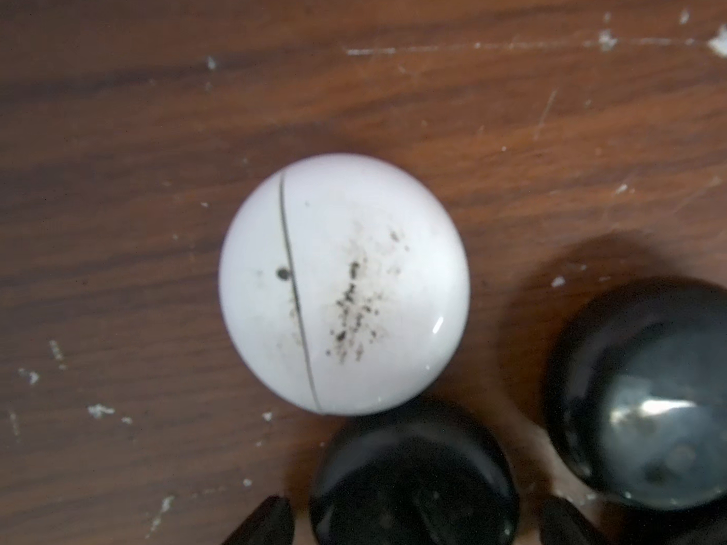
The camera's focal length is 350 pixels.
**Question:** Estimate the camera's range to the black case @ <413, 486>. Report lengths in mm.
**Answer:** Looks like 70 millimeters.

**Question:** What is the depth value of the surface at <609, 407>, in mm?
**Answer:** The surface at <609, 407> sits about 60 millimeters away.

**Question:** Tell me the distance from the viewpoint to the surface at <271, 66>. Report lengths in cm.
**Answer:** Roughly 8.1 centimeters from the viewpoint.

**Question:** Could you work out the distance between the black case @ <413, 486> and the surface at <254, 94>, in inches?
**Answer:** Just about 3.4 inches.

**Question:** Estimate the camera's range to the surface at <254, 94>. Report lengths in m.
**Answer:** About 0.082 meters from the camera.

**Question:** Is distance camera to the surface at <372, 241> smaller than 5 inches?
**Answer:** yes

